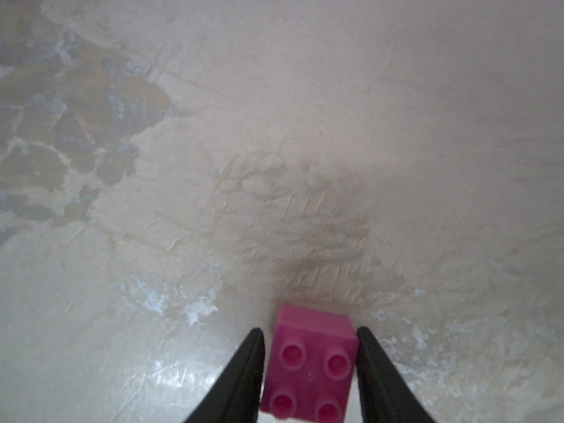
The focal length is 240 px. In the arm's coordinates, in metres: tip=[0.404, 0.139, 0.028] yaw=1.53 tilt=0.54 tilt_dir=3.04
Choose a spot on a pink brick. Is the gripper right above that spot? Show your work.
Pink brick: pixel (310, 366)
Going straight down, the gripper lands at: (311, 345)
Offset right in the image: about -0.001 m
Offset up in the image: about -0.003 m
Image right, in the arm's axes = (cos(yaw), sin(yaw)) = (cos(1.53), sin(1.53)) = (0.041, 0.999)
Image up, in the arm's axes = (-sin(yaw), cos(yaw)) = (-0.999, 0.041)
Move = offset right * image right + offset up * image up = -0.001 * (0.041, 0.999) + (-0.003) * (-0.999, 0.041) = (0.003, -0.001) m
Goal = tip + move = (0.404, 0.139) + (0.003, -0.001) = (0.407, 0.138) m
Distance to move = sqrt(0.003^2 + (-0.001)^2) = 0.003 m
Lined up (within 0.02 m)? 0.003 < 0.02, so yes
